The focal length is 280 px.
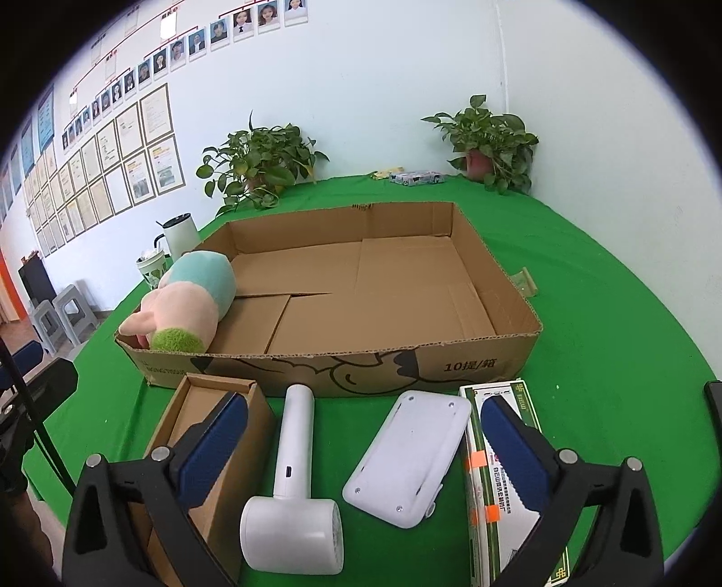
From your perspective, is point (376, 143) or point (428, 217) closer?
point (428, 217)

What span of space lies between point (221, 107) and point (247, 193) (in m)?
0.525

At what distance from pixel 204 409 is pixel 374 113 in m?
1.134

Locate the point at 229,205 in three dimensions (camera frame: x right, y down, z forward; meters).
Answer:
(-0.475, -0.375, 0.856)

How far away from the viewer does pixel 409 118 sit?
90.3 cm

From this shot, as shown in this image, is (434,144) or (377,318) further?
(434,144)

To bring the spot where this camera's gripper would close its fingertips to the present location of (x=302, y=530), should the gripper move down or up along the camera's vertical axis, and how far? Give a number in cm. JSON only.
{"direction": "down", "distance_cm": 7.9}

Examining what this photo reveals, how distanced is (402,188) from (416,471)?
33.79 inches

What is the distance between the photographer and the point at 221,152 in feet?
2.742

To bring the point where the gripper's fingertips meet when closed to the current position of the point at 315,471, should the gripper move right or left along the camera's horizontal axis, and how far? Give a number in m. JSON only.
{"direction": "left", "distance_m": 0.037}

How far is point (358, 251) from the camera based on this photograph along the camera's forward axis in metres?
0.457

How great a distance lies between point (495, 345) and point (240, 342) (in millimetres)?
266

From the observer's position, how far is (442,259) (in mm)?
407

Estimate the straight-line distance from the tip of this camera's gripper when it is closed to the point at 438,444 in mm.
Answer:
76

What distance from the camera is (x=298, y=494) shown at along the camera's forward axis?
13.7 centimetres

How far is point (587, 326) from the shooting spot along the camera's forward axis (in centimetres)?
27.6

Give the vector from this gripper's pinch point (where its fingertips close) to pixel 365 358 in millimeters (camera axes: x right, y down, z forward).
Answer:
(1, -2, 66)

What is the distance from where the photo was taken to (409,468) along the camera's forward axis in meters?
0.150

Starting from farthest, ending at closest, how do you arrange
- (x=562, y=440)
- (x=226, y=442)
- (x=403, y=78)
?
(x=403, y=78) → (x=562, y=440) → (x=226, y=442)

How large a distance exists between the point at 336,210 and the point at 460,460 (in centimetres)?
41.3

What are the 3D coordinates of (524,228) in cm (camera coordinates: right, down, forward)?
(37.1, -18.9, 53.4)

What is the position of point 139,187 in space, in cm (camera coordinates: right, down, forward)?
(-120.2, -66.4, 101.4)

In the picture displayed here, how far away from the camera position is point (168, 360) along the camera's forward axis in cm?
20.5

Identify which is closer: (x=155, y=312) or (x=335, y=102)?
(x=155, y=312)

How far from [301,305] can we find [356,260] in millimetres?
127

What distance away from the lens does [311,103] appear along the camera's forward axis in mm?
869

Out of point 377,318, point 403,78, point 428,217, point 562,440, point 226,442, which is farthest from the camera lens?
point 403,78
